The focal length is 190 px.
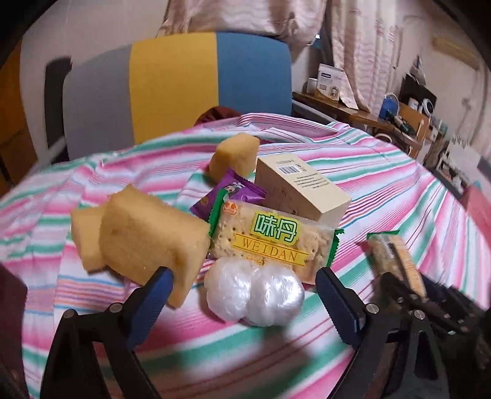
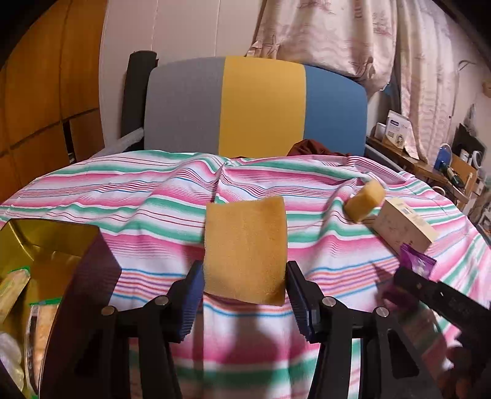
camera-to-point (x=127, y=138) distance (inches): 25.3
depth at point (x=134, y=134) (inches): 27.1
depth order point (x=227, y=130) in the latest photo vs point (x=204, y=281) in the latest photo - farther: point (x=227, y=130) in the latest photo
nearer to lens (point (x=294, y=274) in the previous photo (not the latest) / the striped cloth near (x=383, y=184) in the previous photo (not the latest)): point (x=294, y=274) in the previous photo (not the latest)
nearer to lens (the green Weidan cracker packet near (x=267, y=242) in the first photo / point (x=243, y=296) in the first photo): point (x=243, y=296) in the first photo
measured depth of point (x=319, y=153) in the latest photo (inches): 21.3
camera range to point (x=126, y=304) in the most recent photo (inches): 4.9
